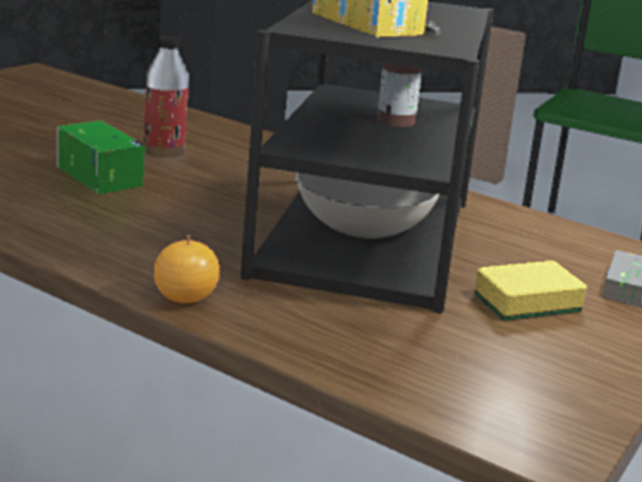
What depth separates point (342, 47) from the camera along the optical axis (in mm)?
979

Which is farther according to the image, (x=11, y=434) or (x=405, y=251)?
(x=11, y=434)

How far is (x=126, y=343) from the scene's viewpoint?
2.405 metres

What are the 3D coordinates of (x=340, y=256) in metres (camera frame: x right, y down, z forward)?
(0.023, 0.017, 1.139)

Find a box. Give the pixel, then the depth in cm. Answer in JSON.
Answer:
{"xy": [100, 156], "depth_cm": 126.7}

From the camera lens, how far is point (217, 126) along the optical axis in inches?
63.24

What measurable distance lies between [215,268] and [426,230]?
324mm

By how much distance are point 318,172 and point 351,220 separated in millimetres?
124

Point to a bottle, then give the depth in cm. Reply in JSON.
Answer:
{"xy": [399, 95], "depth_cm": 116.6}

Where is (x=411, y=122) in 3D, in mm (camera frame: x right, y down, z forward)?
(111, -146, 1187)

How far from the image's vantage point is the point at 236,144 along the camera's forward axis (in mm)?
1525

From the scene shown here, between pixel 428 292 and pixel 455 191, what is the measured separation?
0.422 feet

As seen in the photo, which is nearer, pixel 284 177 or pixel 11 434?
pixel 284 177

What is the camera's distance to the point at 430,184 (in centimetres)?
101.5

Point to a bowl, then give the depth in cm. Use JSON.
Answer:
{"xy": [363, 216], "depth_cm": 113.4}

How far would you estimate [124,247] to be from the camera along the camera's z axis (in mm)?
1147

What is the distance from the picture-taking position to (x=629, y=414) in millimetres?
910

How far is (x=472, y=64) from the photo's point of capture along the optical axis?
0.950 meters

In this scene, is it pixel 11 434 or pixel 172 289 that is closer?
pixel 172 289

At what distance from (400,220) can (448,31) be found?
22.8cm
